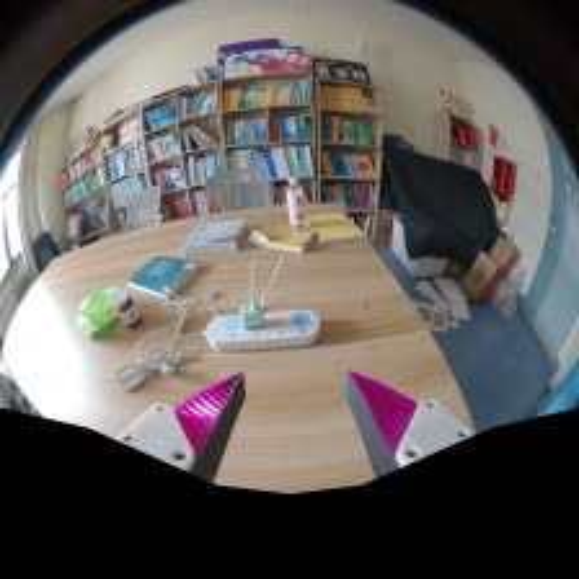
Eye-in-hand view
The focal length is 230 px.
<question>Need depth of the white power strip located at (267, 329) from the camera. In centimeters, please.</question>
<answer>44.1 cm</answer>
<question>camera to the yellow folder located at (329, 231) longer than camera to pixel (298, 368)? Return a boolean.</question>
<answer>True</answer>
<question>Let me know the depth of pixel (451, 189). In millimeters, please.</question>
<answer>1669 mm</answer>
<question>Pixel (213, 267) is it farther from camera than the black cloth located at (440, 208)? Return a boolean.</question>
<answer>False</answer>
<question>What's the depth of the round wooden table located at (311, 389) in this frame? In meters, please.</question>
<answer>0.364 m</answer>
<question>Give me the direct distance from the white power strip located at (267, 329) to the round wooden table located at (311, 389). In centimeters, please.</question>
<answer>14.5 cm</answer>
